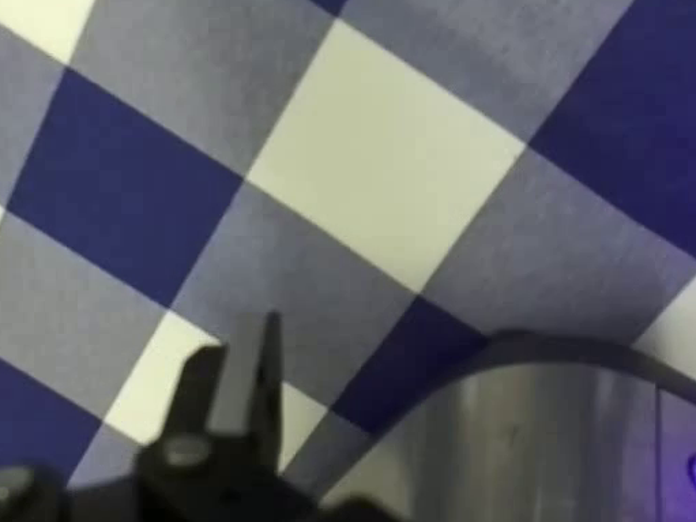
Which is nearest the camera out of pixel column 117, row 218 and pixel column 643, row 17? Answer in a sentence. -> Pixel column 643, row 17 is nearer.
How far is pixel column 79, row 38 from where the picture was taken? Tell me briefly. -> Close to 0.208 m.
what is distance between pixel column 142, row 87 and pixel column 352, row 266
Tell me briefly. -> Best guess: 0.059 m.
